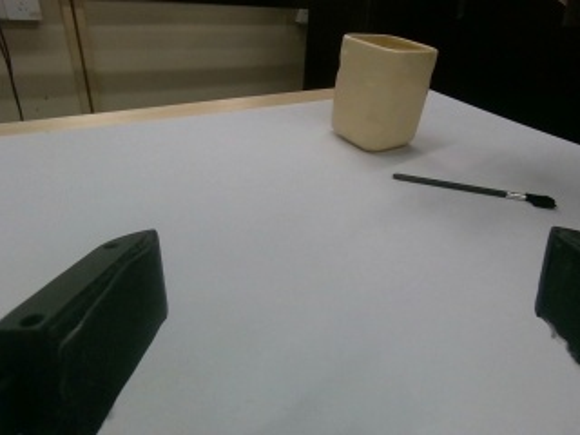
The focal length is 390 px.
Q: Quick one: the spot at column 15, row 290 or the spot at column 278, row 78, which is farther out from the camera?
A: The spot at column 278, row 78 is deeper.
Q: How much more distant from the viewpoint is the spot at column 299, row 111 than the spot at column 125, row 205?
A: Estimated 8.6 inches.
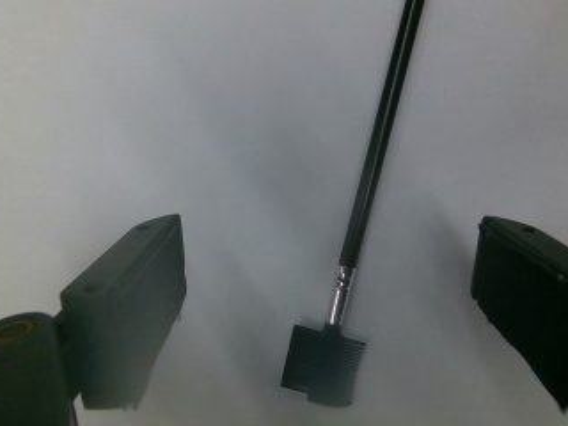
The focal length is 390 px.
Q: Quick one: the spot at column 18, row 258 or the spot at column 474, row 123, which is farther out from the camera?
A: The spot at column 18, row 258 is deeper.
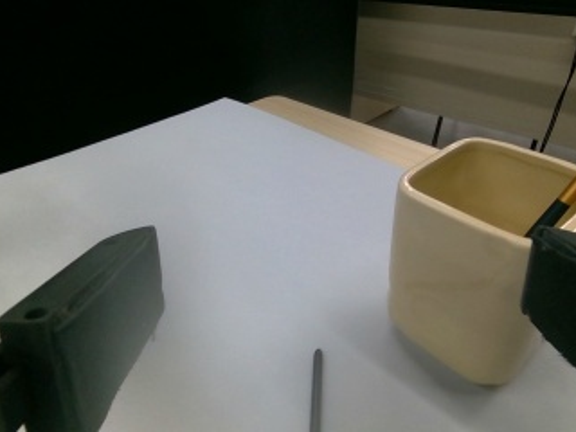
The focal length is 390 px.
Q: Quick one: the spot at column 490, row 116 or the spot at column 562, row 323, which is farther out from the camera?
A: The spot at column 490, row 116 is deeper.
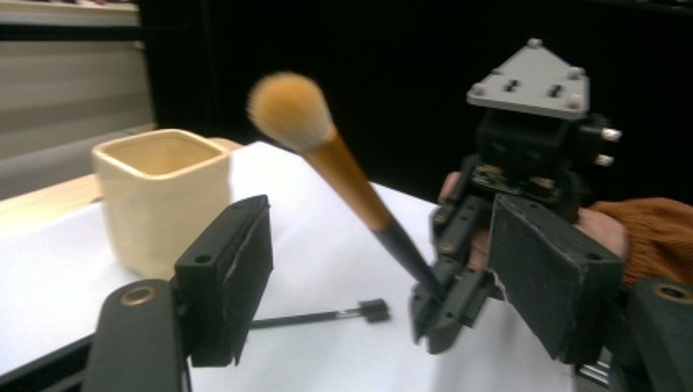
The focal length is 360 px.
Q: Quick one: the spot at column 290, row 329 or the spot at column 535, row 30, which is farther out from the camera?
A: The spot at column 535, row 30 is deeper.
